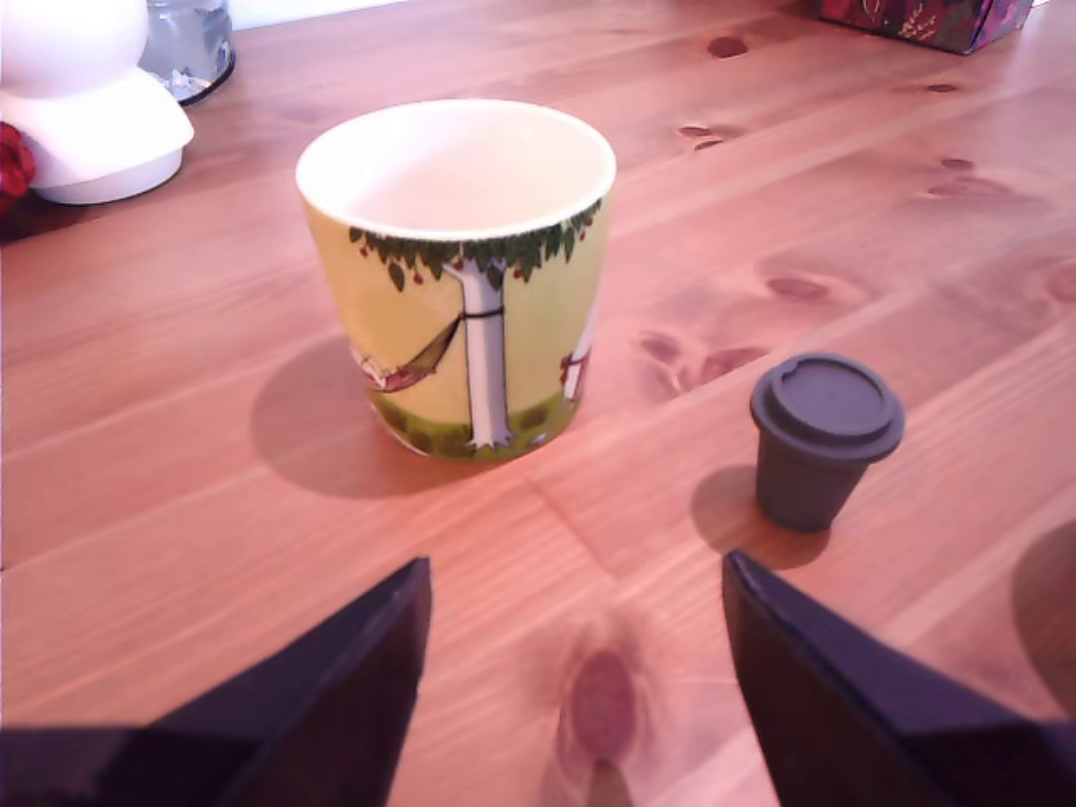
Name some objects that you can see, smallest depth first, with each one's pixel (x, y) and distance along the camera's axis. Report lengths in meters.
- yellow ceramic cup: [461, 242], 0.171 m
- small dark gray cup: [822, 419], 0.183 m
- red flower: [17, 170], 0.306 m
- white ceramic object: [98, 126], 0.324 m
- clear glass jar: [189, 49], 0.404 m

